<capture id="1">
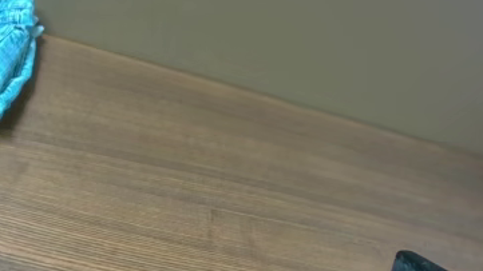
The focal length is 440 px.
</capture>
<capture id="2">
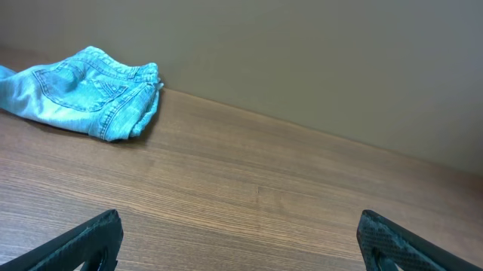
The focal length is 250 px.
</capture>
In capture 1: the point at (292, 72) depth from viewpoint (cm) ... 63
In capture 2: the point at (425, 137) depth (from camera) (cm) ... 65
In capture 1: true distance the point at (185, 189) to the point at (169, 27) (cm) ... 27
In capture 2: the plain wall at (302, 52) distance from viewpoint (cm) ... 53
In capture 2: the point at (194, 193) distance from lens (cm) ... 34
